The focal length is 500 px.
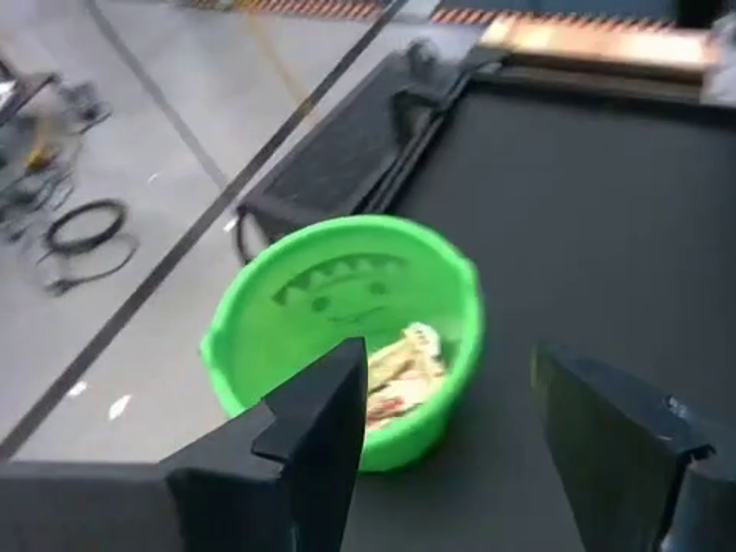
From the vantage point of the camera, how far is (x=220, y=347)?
0.978 feet

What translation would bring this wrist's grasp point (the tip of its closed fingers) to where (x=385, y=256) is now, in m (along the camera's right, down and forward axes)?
(-0.006, -0.034, 0.258)

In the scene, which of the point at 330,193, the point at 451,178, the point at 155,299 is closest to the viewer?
the point at 451,178

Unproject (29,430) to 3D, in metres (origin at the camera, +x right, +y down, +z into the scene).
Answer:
(-0.979, 0.449, 1.514)

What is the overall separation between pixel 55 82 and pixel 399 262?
3094 mm

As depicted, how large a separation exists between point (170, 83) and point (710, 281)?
278.7cm

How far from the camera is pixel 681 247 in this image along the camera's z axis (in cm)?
43.4

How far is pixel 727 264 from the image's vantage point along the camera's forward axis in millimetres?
414

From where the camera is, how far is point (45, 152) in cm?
245.6

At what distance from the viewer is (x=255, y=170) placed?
81.05 inches

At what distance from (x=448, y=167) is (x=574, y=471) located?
503mm

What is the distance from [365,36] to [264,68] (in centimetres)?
54.2

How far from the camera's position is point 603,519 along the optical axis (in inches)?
3.08

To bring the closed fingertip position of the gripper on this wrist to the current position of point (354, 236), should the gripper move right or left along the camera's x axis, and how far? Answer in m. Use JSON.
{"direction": "left", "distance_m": 0.028}

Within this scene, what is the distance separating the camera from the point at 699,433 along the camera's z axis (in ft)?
0.200

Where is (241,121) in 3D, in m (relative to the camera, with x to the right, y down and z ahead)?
(-0.567, -0.698, 2.306)

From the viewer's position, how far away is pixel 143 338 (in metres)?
1.634

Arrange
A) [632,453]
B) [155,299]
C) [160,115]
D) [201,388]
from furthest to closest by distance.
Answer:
[160,115], [155,299], [201,388], [632,453]

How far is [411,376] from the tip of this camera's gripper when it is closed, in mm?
265

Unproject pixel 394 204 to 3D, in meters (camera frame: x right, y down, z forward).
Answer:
(0.030, -0.077, 0.539)

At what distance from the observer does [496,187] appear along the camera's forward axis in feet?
1.731

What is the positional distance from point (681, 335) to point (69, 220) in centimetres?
227.1

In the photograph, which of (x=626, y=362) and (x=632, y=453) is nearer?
(x=632, y=453)

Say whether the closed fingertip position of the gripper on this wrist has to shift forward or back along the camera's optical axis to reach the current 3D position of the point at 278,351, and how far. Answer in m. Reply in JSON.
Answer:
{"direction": "forward", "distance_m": 0.243}

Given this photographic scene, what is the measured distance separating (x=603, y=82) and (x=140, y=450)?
4.604 feet

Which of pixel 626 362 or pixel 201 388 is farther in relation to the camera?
pixel 201 388

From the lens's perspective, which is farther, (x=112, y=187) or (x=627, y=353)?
(x=112, y=187)
